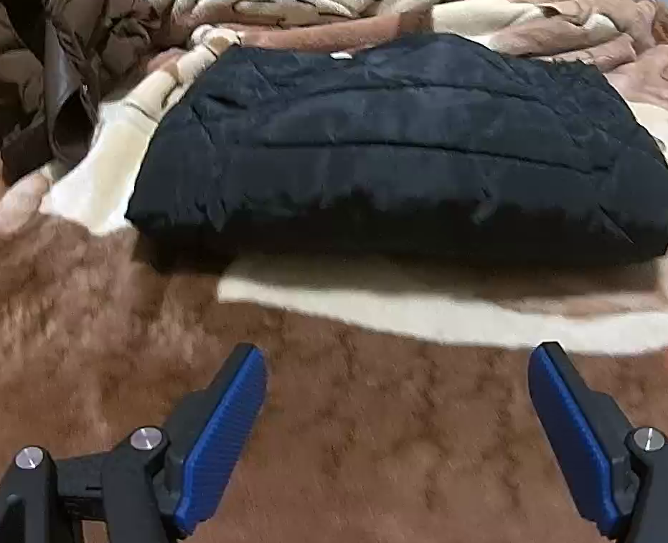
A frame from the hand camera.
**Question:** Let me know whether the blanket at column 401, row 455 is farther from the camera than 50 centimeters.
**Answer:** No

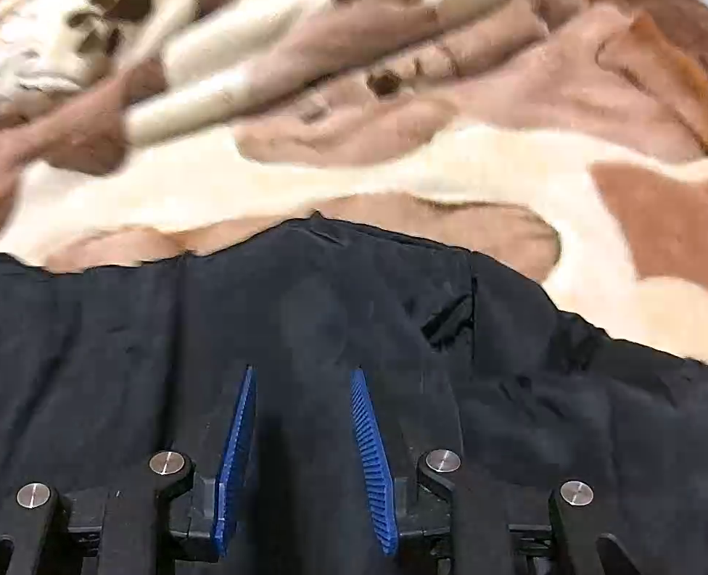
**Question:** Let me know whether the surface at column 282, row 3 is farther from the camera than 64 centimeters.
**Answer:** No

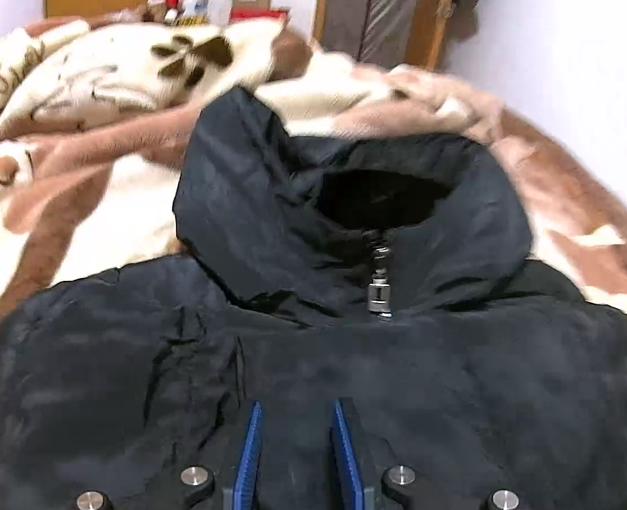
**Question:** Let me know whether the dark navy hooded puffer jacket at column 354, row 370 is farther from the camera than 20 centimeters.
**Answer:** No

